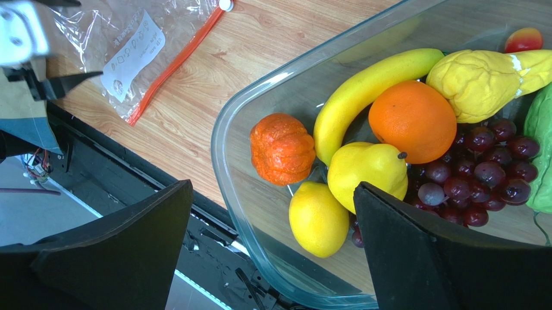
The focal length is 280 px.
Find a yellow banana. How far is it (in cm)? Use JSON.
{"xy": [409, 65], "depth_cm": 25.4}
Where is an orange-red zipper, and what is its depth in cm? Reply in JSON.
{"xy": [200, 35], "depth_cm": 36.9}
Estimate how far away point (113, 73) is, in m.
0.44
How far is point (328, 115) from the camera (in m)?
0.29
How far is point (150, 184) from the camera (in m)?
0.47
